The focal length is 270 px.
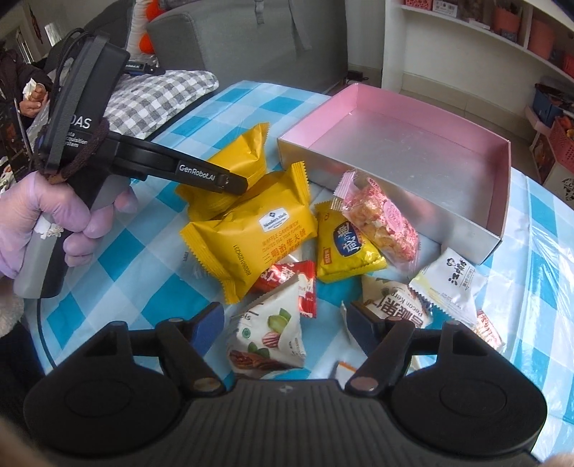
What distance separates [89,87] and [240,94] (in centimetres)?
39.3

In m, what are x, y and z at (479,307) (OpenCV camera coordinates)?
(0.178, 0.057, 0.192)

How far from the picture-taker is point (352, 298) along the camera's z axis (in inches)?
8.56

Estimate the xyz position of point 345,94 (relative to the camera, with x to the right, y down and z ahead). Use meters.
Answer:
(0.090, -0.223, 0.344)

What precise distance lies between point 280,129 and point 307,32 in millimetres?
601

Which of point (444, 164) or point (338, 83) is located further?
point (338, 83)

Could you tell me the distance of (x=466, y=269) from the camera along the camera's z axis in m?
0.189

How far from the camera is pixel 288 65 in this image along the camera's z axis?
0.672 metres

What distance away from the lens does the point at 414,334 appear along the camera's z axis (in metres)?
0.083

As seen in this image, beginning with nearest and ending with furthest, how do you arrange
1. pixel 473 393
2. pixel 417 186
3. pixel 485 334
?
pixel 473 393 < pixel 485 334 < pixel 417 186

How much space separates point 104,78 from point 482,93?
1.353 m

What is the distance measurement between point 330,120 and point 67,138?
325 millimetres

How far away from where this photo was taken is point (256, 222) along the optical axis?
0.184m

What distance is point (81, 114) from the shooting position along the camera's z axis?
0.353 ft

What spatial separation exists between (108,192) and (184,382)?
0.542 feet

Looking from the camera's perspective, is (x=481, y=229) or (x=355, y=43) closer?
(x=481, y=229)

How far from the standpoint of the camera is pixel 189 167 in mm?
160

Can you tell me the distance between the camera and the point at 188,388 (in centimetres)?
5.4

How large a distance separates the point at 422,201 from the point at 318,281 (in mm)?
117

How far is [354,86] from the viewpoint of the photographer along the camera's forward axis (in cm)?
35.0

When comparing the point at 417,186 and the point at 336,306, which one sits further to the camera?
the point at 417,186

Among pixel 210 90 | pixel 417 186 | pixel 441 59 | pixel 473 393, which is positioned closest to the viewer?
pixel 473 393

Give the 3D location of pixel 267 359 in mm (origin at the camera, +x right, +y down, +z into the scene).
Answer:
(-9, 60, 131)
